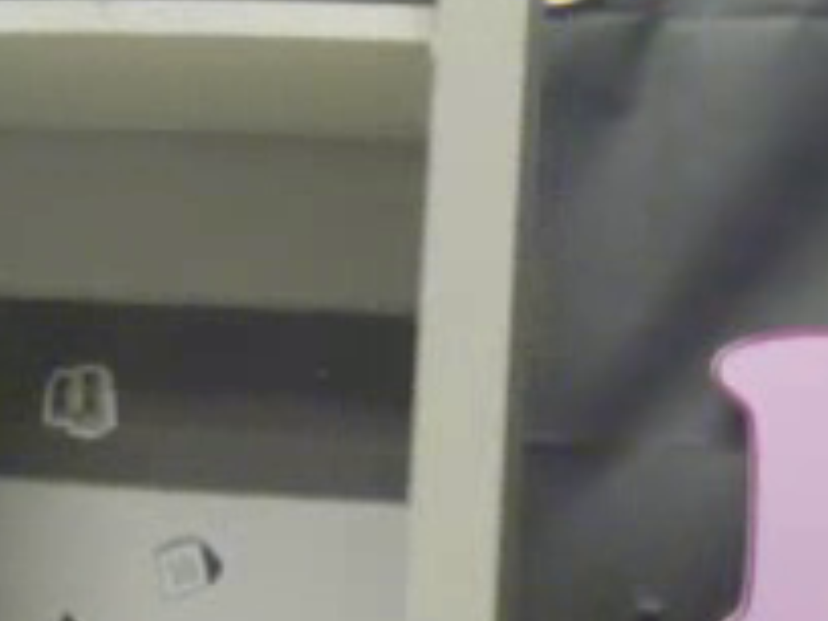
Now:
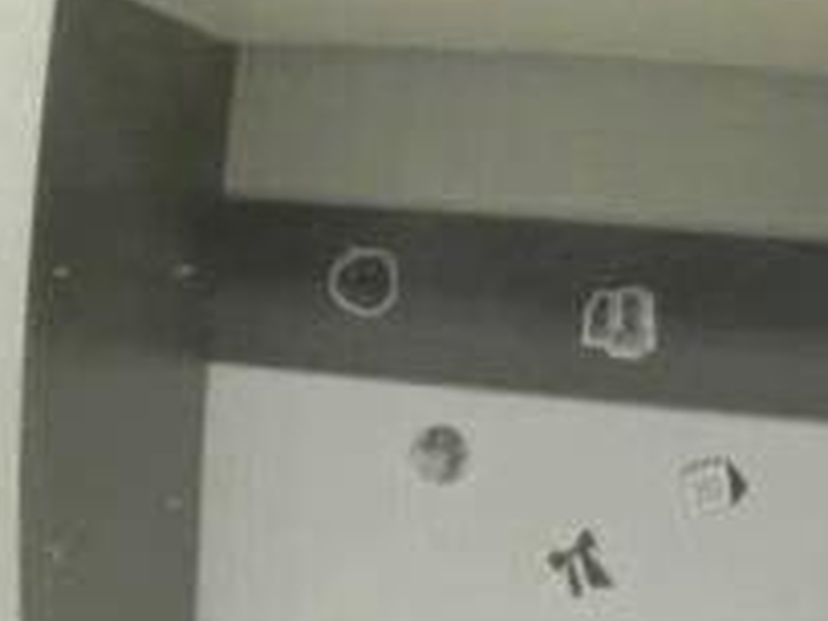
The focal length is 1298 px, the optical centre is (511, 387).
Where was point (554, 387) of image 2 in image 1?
[22, 469]
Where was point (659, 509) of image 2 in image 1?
[137, 590]
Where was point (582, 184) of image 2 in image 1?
[34, 257]
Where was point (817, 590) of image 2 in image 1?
out of view
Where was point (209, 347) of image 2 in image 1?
out of view
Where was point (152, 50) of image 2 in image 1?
out of view
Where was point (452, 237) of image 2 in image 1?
out of view
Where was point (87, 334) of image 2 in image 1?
out of view
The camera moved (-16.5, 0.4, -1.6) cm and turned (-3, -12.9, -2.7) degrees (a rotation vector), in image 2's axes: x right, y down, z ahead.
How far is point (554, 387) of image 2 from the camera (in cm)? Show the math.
In image 1: (22, 469)
Lens distortion: too large to triangulate
Depth by eye ≈ 87.7 cm
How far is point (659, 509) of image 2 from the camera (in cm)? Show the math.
In image 1: (137, 590)
Lens distortion: too large to triangulate
Depth by eye ≈ 87.7 cm
